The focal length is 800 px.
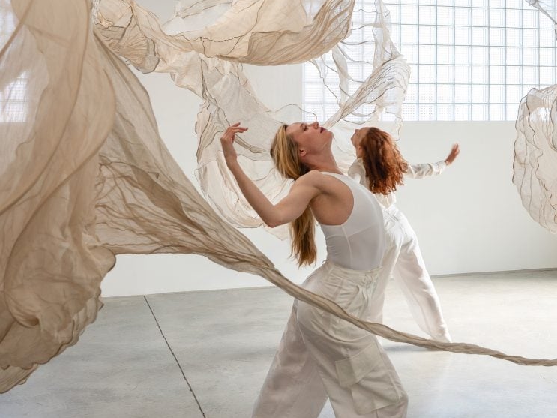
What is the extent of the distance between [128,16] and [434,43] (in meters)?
5.88

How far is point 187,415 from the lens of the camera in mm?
3836

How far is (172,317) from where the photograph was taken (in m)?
6.03

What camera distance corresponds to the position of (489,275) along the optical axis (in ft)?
25.3

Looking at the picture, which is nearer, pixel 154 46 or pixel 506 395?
pixel 154 46

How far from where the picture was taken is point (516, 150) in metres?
3.30

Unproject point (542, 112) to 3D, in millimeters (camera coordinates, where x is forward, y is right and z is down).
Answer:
(3235, 1083, -394)

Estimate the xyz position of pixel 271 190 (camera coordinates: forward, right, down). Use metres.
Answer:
(3.59, -0.03, -0.08)

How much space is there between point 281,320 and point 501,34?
407cm

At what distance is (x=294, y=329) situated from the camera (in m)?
2.71

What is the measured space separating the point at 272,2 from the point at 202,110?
2.09ft

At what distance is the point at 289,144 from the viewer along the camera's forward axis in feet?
9.52

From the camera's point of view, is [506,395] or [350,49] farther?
[506,395]

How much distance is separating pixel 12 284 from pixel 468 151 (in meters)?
6.78

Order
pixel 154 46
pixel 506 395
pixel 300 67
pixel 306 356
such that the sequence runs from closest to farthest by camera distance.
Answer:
pixel 154 46, pixel 306 356, pixel 300 67, pixel 506 395

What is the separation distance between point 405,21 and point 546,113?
474 centimetres

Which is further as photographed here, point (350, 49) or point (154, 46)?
point (350, 49)

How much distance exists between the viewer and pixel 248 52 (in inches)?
109

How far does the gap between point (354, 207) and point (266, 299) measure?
4.04 m

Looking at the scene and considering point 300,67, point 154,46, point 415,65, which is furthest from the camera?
point 415,65

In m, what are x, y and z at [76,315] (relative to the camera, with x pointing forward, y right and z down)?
(1.54, -0.38, 0.20)

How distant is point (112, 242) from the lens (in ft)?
5.50

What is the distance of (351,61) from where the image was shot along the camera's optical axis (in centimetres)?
337
